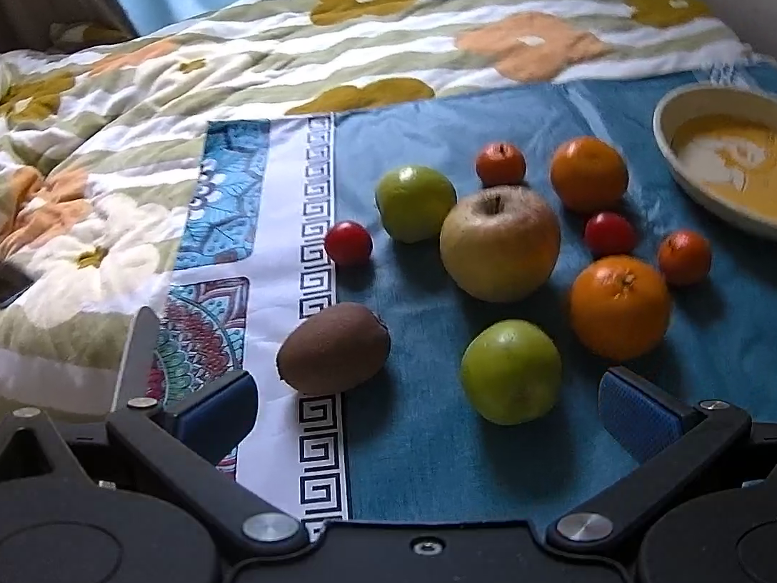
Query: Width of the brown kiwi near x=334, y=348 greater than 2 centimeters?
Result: yes
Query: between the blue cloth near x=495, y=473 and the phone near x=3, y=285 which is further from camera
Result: The farther one is the phone.
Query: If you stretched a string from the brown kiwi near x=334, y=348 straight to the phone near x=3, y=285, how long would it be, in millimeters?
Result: That's roughly 725 millimeters.
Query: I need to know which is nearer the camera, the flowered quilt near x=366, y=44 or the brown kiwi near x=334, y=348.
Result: That would be the brown kiwi.
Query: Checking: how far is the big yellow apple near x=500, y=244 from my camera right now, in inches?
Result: Somewhere near 11.8 inches.
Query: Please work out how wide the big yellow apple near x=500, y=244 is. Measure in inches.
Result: I'd estimate 2.8 inches.
